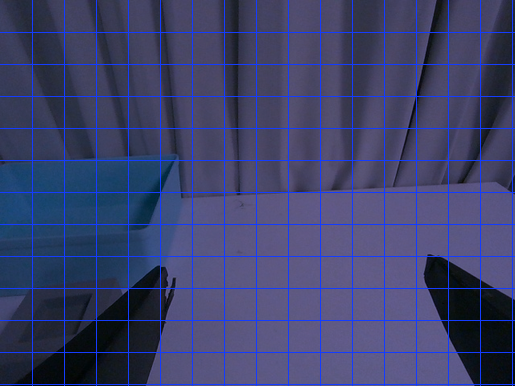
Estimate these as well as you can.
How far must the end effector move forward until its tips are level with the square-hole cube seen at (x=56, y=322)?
About 5.6in
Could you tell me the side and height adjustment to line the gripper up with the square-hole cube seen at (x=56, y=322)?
Left 8.5in, down 8.1in
